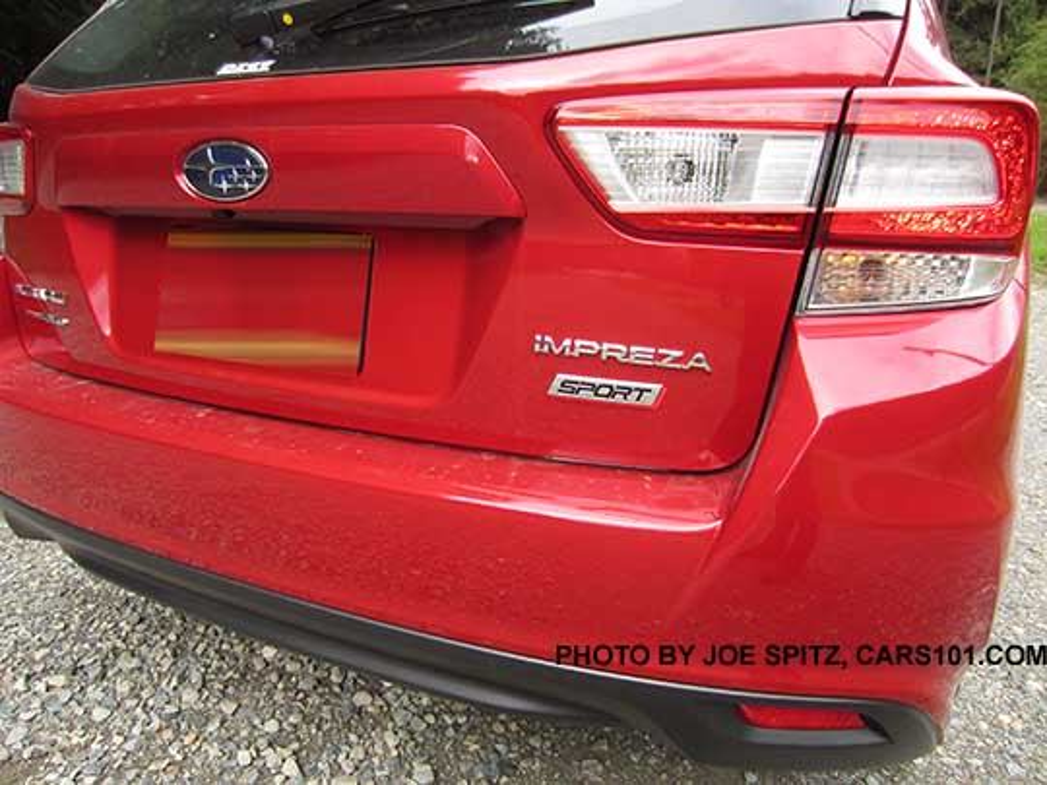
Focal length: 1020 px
How far back from the lens is the subaru star logo emblem located at (225, 171)?
Answer:
5.0 feet from the camera.
What's the as-the-crow-flies distance from the surface at (1022, 194) to the subaru star logo emblem located at (225, 171)?
Answer:
It's about 3.6 feet.
Roughly how far is the surface at (898, 489) from the surface at (353, 218) in the actual scene?
Answer:
About 2.7 feet.
Give me the range from the camera to the surface at (898, 489).
Answer:
It's about 4.2 feet away.
